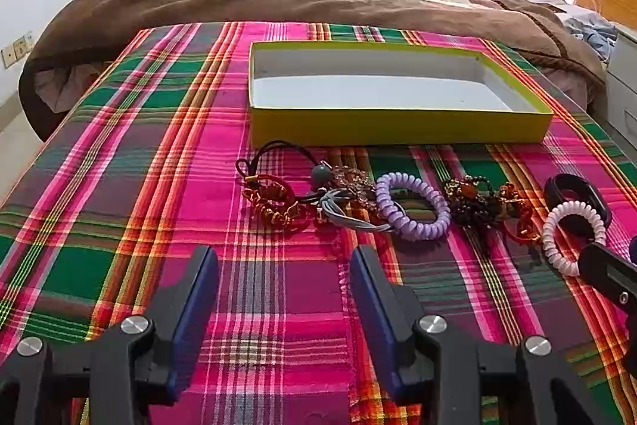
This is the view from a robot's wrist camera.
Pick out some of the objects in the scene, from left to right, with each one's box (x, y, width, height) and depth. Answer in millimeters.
- black bracelet: [235, 139, 87, 39]; 258 mm
- yellow-green box: [248, 41, 305, 106]; 346 mm
- purple coil hair tie: [375, 173, 75, 68]; 198 mm
- white coil hair tie: [542, 200, 64, 77]; 173 mm
- black bracelet: [544, 173, 68, 67]; 237 mm

